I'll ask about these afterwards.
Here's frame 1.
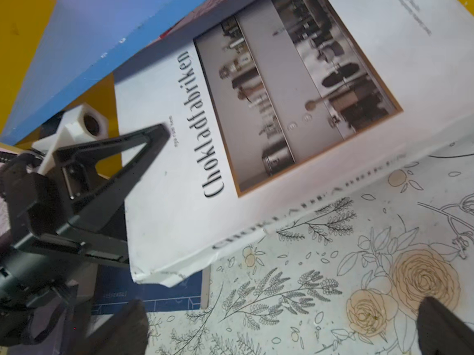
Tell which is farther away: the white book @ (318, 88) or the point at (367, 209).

The point at (367, 209)

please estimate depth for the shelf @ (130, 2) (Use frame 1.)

0.208 m

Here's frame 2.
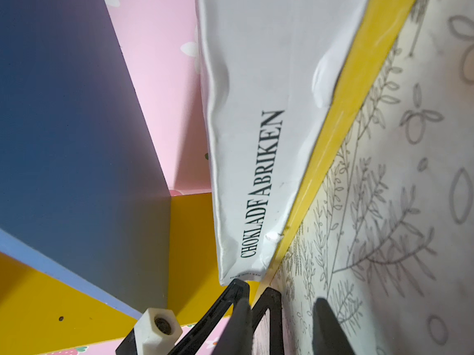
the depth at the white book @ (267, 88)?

0.079 m

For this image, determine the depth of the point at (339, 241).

0.103 m

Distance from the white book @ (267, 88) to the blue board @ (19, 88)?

0.148 m

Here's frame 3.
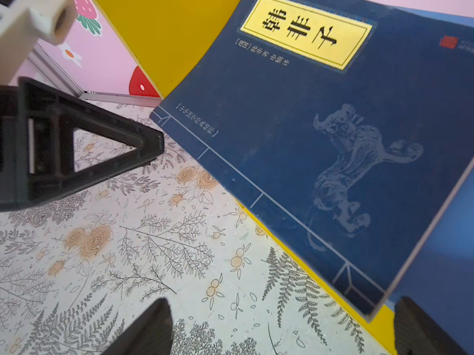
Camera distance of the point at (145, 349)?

0.086 m

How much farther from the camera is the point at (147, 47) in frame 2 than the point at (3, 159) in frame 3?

0.234 m

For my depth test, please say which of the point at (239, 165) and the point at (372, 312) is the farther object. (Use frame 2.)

The point at (239, 165)

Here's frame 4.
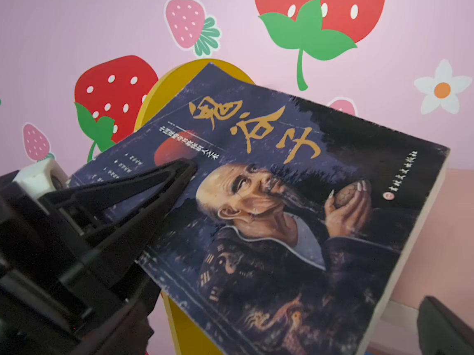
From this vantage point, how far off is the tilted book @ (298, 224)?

0.140 m

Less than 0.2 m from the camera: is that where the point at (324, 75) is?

No

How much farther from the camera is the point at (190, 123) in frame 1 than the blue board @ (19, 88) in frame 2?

0.036 m

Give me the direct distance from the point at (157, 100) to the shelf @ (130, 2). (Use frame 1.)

0.066 m

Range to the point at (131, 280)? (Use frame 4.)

0.159 m

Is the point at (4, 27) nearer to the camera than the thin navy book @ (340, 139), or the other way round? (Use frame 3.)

The thin navy book @ (340, 139)

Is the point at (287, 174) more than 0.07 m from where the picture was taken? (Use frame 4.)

Yes

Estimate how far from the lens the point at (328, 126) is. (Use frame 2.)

0.093 m

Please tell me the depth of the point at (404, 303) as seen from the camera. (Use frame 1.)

0.165 m

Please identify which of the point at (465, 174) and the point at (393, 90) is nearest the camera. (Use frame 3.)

The point at (465, 174)

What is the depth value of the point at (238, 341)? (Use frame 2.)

0.077 m

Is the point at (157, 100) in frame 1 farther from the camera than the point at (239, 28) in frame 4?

No

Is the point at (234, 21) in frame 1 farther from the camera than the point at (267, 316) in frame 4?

Yes

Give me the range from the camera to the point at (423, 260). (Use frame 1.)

0.164 m

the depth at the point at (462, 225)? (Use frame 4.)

0.161 m

